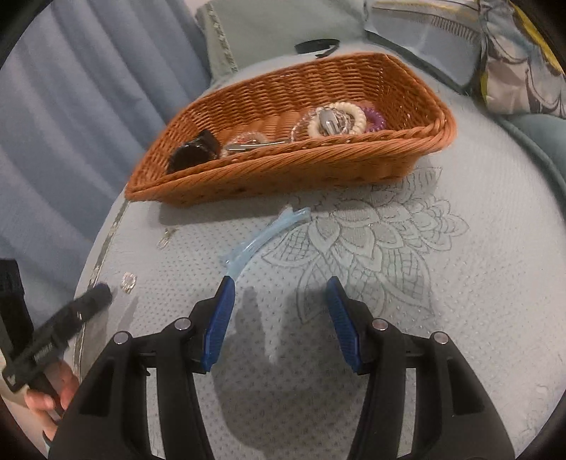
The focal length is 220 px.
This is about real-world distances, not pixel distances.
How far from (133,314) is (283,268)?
0.529 ft

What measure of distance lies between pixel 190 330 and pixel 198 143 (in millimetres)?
179

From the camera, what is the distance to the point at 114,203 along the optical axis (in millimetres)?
399

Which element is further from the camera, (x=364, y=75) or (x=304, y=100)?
(x=304, y=100)

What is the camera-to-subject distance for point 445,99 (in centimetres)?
21.1

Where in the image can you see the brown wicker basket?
[283,170]

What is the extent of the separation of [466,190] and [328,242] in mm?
125

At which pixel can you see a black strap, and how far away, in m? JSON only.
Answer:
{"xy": [317, 46], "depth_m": 0.609}

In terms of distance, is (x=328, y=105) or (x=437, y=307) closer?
(x=437, y=307)

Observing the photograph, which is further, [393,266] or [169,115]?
[169,115]

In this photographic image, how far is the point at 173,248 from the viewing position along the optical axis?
0.640 feet

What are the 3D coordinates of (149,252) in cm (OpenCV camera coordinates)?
(-14.5, 2.5, 20.7)

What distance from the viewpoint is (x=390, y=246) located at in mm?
127

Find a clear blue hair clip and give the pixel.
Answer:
[262, 241]

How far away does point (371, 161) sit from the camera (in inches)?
4.62

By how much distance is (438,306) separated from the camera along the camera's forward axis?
0.312ft

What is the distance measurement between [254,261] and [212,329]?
0.084 m

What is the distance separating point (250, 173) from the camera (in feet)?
0.403

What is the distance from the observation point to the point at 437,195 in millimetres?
134

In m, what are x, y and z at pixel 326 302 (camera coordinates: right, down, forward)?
(0.026, 0.043, 0.122)
